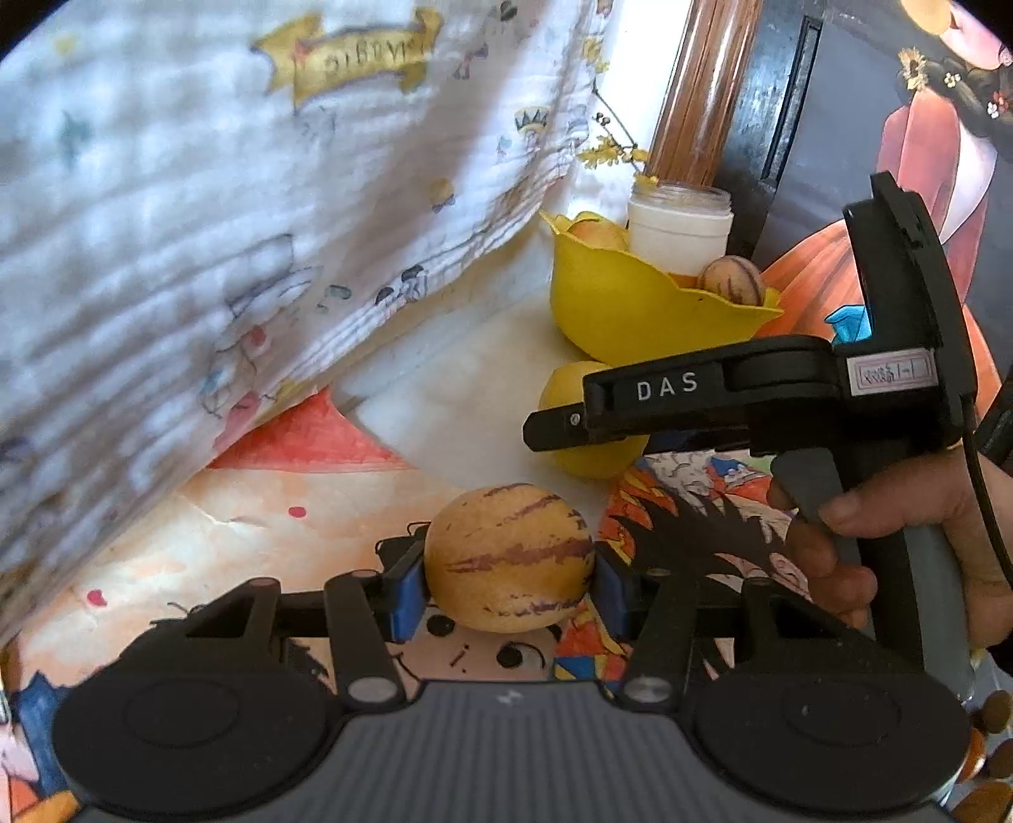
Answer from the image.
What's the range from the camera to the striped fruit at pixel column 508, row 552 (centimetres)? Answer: around 11.6 centimetres
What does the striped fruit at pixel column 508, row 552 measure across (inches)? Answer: around 1.8 inches
